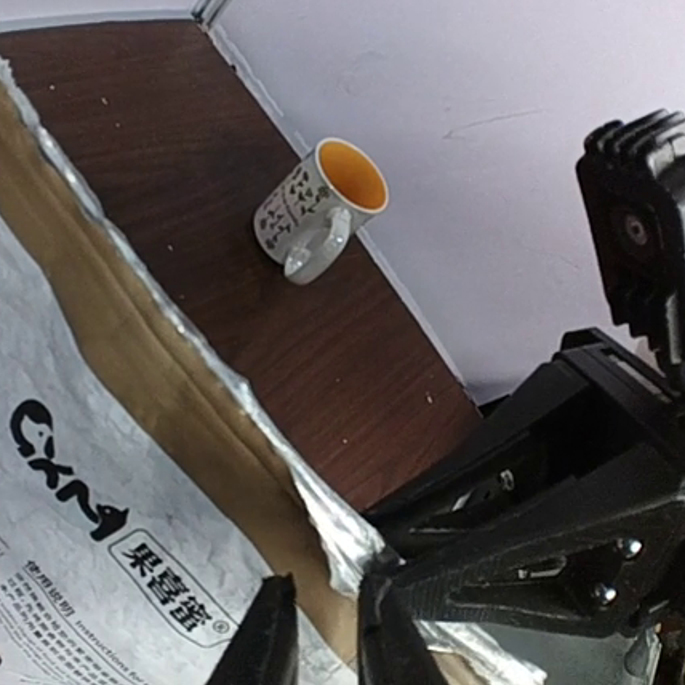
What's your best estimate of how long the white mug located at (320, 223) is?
14.2 centimeters.

